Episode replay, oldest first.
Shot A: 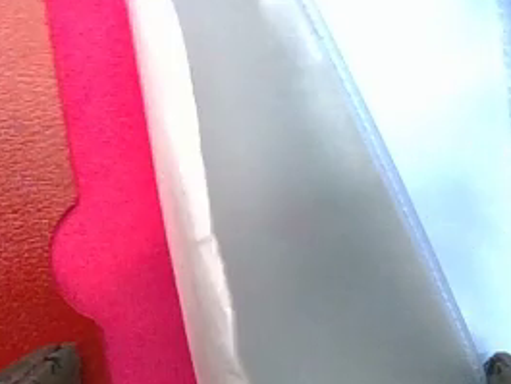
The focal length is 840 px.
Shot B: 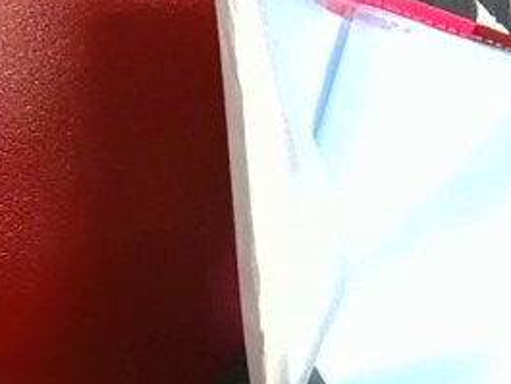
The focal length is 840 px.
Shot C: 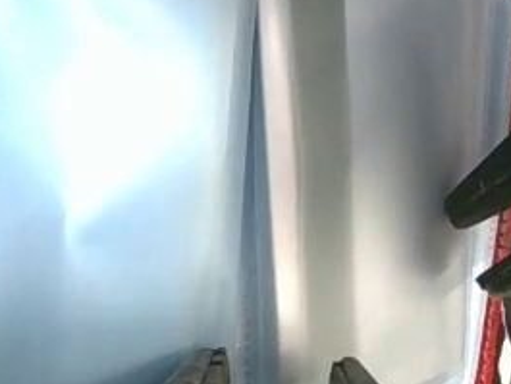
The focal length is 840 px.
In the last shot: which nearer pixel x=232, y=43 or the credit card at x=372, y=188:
Pixel x=232, y=43
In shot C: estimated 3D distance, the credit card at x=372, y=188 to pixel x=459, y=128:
29 millimetres
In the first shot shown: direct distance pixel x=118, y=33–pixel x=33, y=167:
28 millimetres
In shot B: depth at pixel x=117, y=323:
126 millimetres
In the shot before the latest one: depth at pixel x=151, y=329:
129 millimetres
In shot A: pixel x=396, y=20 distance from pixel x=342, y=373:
64 millimetres
